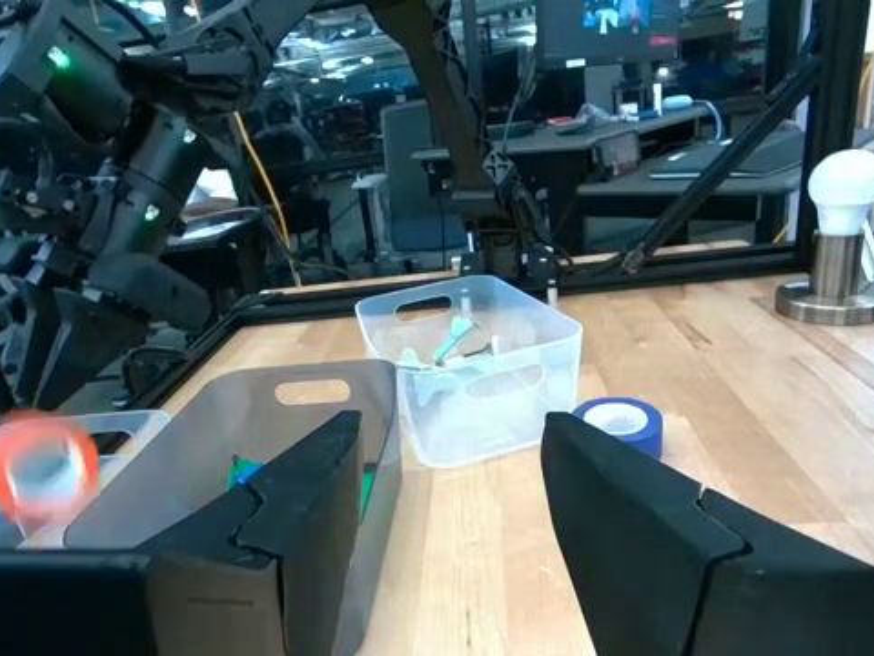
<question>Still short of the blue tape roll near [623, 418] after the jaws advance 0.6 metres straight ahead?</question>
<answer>no</answer>
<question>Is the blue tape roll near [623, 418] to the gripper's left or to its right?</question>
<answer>right</answer>
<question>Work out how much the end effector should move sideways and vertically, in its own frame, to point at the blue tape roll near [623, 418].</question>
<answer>0.145 metres right and 0.138 metres down</answer>
